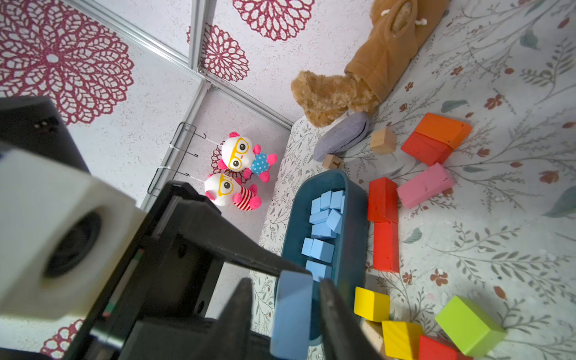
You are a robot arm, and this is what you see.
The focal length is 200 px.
Current distance from fingertips to the blue block at pixel (291, 329)? [mm] No need to be exact. Answer in JSON.
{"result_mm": 14}
